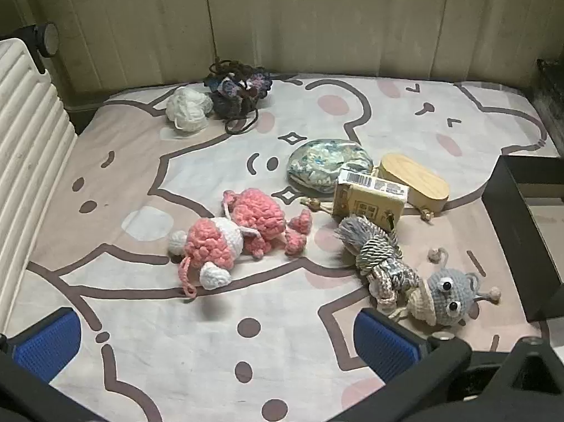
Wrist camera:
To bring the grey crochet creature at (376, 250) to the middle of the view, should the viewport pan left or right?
right

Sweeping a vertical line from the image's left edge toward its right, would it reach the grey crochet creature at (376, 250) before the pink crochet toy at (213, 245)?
no

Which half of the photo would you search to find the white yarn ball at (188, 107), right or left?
left

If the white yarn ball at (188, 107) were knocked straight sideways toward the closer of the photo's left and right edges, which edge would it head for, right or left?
left

